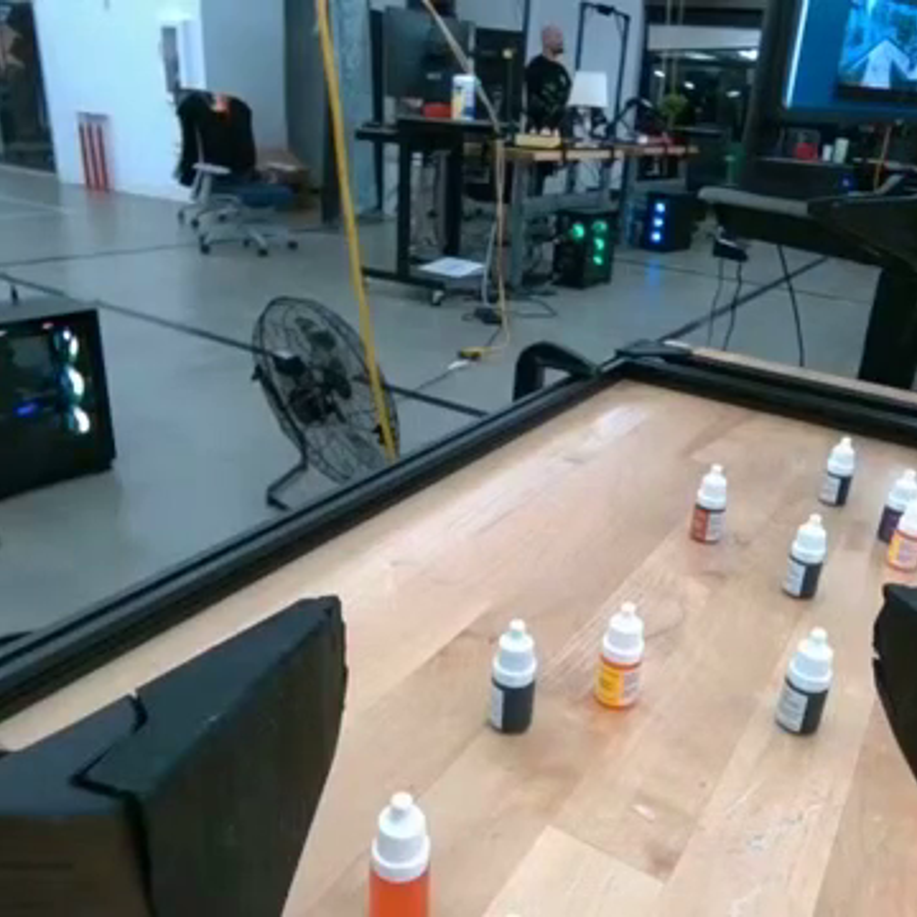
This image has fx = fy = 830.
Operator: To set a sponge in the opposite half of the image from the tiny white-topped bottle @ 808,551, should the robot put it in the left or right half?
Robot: left
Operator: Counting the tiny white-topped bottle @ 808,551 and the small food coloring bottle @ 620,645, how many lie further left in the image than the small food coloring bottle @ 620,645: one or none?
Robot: none
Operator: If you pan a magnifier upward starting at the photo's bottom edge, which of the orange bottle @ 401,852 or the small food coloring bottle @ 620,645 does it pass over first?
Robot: the orange bottle
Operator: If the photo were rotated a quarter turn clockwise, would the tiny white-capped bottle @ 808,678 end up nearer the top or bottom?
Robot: bottom
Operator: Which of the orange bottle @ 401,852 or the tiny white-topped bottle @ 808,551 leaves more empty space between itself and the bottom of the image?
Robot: the tiny white-topped bottle
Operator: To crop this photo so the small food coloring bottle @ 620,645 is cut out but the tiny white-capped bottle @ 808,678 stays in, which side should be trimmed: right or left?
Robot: left
